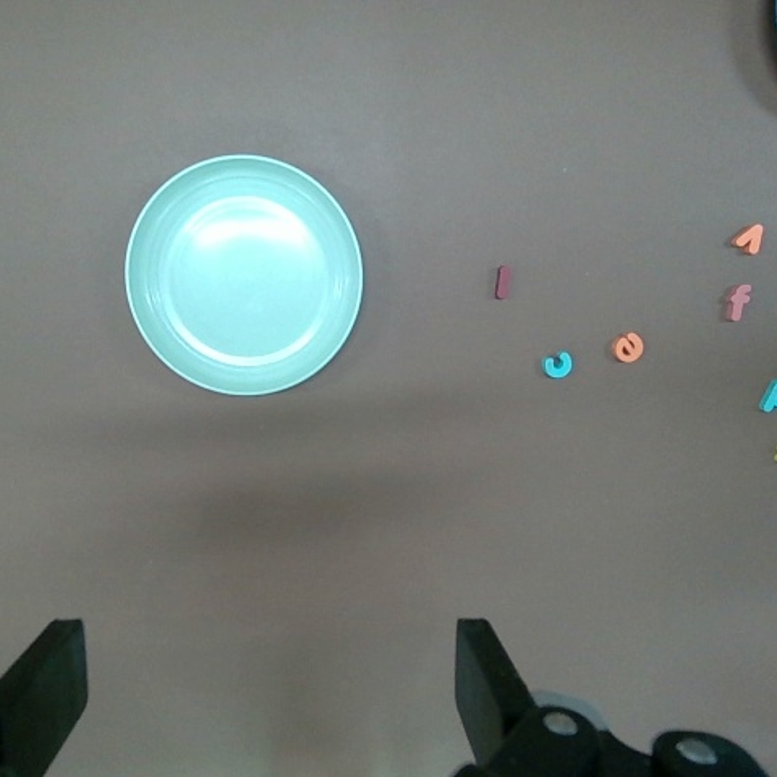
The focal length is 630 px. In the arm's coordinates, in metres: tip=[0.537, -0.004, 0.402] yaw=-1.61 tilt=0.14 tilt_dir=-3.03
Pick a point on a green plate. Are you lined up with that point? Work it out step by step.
Green plate: at (245, 275)
Going straight down, the gripper lands at: (291, 368)
Offset right in the picture ≈ -0.038 m
Offset up in the picture ≈ 0.080 m
Picture right, in the arm's axes = (cos(yaw), sin(yaw)) = (cos(-1.61), sin(-1.61)) = (-0.039, -0.999)
Picture up, in the arm's axes = (-sin(yaw), cos(yaw)) = (0.999, -0.039)
Move = offset right × picture right + offset up × picture up = -0.038 × (-0.039, -0.999) + 0.080 × (0.999, -0.039) = (0.081, 0.035) m
New position = tip + move = (0.537, -0.004) + (0.081, 0.035) = (0.618, 0.031) m
Length of the move = √(0.081² + 0.035²) = 0.088 m
Lined up (within 0.02 m)? 0.088 ≥ 0.02, so no
